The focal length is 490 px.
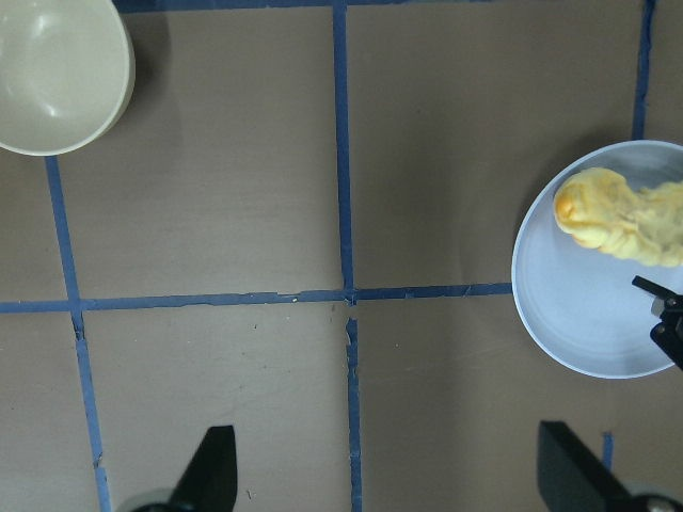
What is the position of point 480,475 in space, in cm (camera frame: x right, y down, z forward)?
(13.0, 20.8, 47.2)

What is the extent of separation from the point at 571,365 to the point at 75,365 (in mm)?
435

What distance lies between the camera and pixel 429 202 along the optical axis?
0.418m

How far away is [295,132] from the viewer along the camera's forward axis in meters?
0.404

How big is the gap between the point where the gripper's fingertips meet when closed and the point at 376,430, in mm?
318

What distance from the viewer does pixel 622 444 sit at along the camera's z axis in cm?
46.8

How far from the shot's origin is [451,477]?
0.472 meters

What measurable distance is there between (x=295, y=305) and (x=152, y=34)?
0.246 meters

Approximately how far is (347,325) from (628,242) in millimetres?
234

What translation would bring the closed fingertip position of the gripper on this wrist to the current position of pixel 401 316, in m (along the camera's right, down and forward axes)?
(0.038, -0.006, 0.278)

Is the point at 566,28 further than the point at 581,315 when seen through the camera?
No

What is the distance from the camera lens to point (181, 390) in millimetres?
450

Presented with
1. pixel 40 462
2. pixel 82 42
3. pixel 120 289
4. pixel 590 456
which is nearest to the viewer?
pixel 590 456

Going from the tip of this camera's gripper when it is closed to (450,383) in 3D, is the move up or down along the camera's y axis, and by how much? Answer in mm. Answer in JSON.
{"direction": "down", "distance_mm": 57}

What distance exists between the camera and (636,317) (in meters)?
0.438

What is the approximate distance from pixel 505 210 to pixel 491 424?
199 millimetres

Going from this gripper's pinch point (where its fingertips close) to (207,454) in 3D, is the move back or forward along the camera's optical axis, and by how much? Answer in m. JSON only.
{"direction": "back", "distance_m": 0.034}

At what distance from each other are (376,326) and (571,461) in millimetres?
318

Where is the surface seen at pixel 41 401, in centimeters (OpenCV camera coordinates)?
(-27.7, 13.1, 45.0)

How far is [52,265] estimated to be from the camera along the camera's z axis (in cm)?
42.4

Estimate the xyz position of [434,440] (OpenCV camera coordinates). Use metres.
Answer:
(0.085, 0.171, 0.464)

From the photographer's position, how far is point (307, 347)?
0.443 metres

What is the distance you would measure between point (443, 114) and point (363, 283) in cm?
15.5

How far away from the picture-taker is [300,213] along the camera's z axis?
16.46 inches

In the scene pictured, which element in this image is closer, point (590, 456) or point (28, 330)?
point (590, 456)

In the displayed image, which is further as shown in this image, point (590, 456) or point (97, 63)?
point (97, 63)

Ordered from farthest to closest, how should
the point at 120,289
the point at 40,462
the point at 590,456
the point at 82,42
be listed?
the point at 40,462, the point at 120,289, the point at 82,42, the point at 590,456
